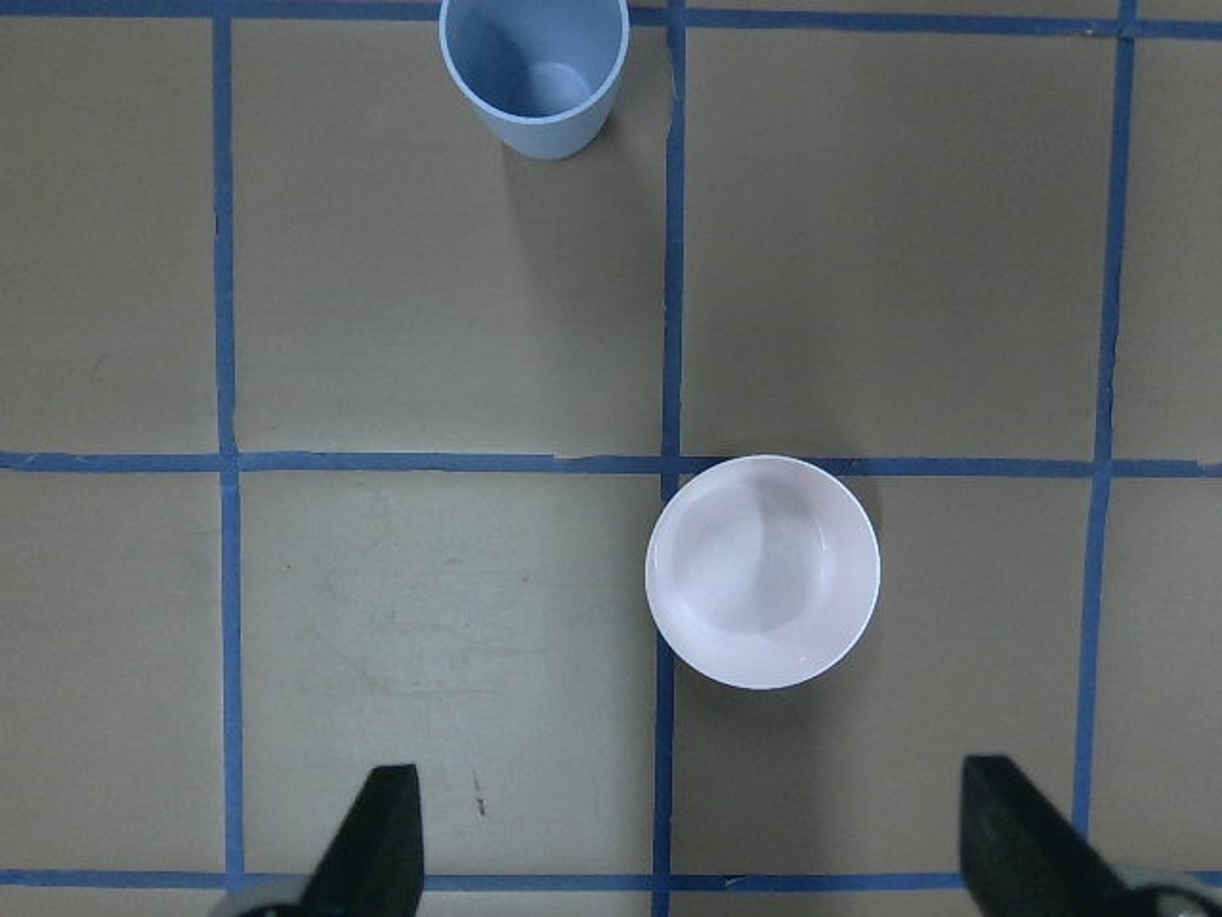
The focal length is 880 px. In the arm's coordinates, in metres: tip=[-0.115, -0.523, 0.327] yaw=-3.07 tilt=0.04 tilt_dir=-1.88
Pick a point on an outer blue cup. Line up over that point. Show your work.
Outer blue cup: pixel (537, 65)
Spot straight below the gripper: (629, 527)
Offset right in the picture: about -0.048 m
Offset up in the picture: about 0.246 m
Picture right, in the arm's axes = (cos(yaw), sin(yaw)) = (cos(-3.07), sin(-3.07)) = (-0.997, -0.072)
Picture up, in the arm's axes = (-sin(yaw), cos(yaw)) = (0.072, -0.997)
Move = offset right * picture right + offset up * picture up = -0.048 * (-0.997, -0.072) + 0.246 * (0.072, -0.997) = (0.066, -0.242) m
Target = tip + move = (-0.115, -0.523) + (0.066, -0.242) = (-0.049, -0.765) m
Length of the move = sqrt(0.066^2 + (-0.242)^2) = 0.251 m
Lined up before the move (within 0.02 m)? 0.251 >= 0.02, so no
